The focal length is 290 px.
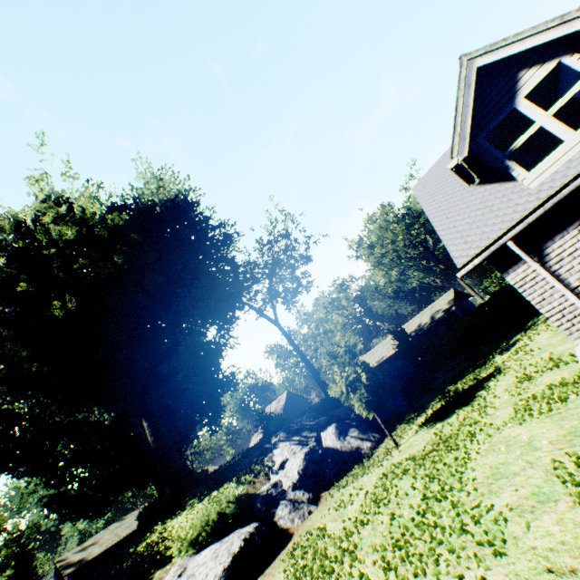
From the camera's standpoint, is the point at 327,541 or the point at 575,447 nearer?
the point at 575,447

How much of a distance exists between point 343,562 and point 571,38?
11711 millimetres

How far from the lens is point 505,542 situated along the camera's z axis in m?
3.89

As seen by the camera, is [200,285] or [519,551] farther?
[200,285]

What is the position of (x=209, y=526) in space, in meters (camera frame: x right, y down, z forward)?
(-2.79, 8.25, 10.10)

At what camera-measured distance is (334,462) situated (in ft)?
41.5

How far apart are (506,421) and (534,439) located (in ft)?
6.04

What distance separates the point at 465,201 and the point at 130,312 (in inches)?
980

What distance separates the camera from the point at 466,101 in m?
6.59

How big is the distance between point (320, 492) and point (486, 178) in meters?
12.7

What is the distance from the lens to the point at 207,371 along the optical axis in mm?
39750

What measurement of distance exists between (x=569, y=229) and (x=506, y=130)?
24.6 ft

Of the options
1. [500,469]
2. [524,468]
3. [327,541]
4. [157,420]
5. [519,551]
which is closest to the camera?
[519,551]

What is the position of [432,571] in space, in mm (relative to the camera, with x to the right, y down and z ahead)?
(2073, 4086, 4211)

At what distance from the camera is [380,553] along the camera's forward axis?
220 inches

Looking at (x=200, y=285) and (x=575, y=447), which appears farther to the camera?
(x=200, y=285)

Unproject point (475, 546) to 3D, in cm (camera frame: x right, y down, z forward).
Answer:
(268, 370, 420)

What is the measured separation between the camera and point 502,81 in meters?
6.55

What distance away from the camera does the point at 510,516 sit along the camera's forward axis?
4.23 m

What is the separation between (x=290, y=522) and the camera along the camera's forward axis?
408 inches

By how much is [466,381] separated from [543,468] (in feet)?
33.8

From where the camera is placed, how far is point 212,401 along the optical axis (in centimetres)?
4438

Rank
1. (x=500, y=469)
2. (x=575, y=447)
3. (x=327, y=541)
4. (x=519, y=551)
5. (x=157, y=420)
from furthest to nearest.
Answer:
(x=157, y=420) > (x=327, y=541) > (x=500, y=469) > (x=575, y=447) > (x=519, y=551)
